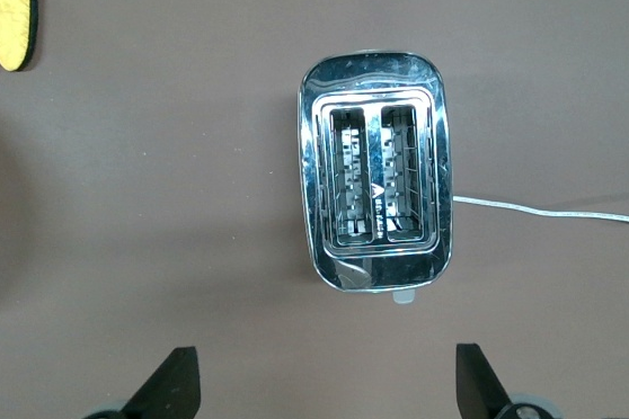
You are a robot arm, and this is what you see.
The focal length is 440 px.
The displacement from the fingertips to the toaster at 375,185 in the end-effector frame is 0.03 meters right, 0.04 meters up and 0.29 meters forward.
